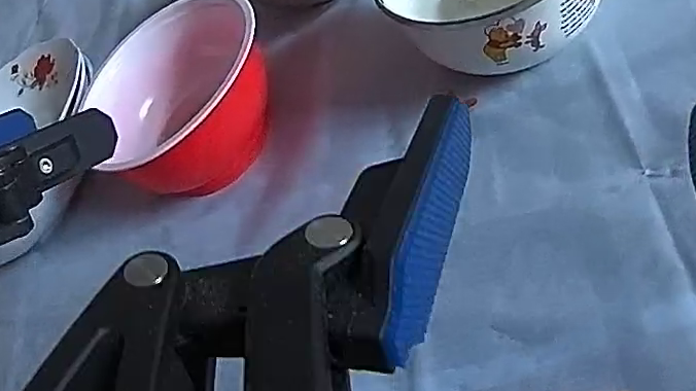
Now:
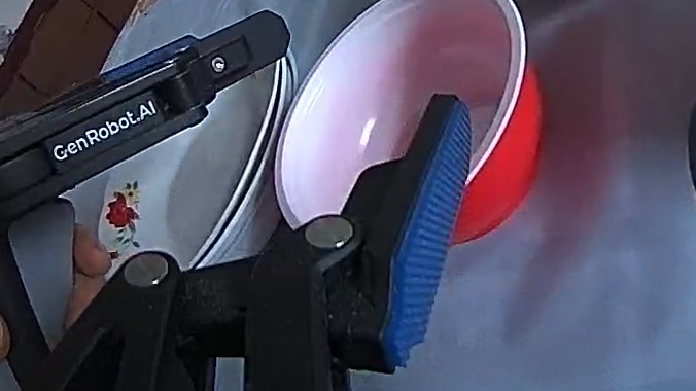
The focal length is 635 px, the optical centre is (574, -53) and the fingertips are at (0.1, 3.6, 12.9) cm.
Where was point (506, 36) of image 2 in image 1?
[245, 28]
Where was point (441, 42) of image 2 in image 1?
[202, 42]
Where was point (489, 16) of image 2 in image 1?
[235, 17]
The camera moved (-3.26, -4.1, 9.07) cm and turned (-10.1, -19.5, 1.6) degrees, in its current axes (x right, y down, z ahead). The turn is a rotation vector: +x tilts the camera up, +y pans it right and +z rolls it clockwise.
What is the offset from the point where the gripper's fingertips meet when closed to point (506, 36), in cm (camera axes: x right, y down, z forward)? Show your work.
Same point in image 1: (245, 28)
Lens distortion: too large to triangulate
Depth ≈ 22.0 cm
Right of the camera = (x - centre x) * depth / focal length = (506 - 574) * 22.0 / 635 = -2.4 cm
Down from the camera = (y - centre y) * depth / focal length = (36 - (-53)) * 22.0 / 635 = 3.1 cm
Offset = (right, down, depth) - fingertips = (-2.4, 3.1, 22.0) - (0.1, 3.6, 12.9) = (-2.5, -0.5, 9.1) cm
Would closing now pinch that exact spot? no
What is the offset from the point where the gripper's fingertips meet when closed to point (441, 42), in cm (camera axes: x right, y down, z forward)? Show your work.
Same point in image 1: (202, 42)
Lens distortion: too large to triangulate
Depth ≈ 25.8 cm
Right of the camera = (x - centre x) * depth / focal length = (441 - 574) * 25.8 / 635 = -5.4 cm
Down from the camera = (y - centre y) * depth / focal length = (42 - (-53)) * 25.8 / 635 = 3.9 cm
Offset = (right, down, depth) - fingertips = (-5.4, 3.9, 25.8) - (0.1, 3.6, 12.9) = (-5.5, 0.3, 12.9) cm
Would closing now pinch that exact spot? no
